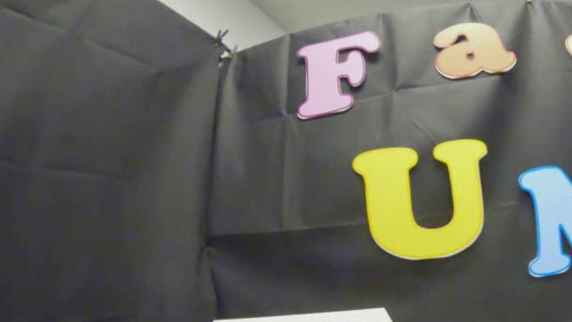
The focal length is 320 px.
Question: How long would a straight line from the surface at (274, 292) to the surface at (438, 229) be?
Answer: 20.1 in.

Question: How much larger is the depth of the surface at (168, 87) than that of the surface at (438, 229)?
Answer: 13.5 in.

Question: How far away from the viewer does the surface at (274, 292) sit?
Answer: 33.3 in.

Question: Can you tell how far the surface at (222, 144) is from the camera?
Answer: 43.8 in.

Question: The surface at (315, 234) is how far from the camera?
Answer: 33.4 in.

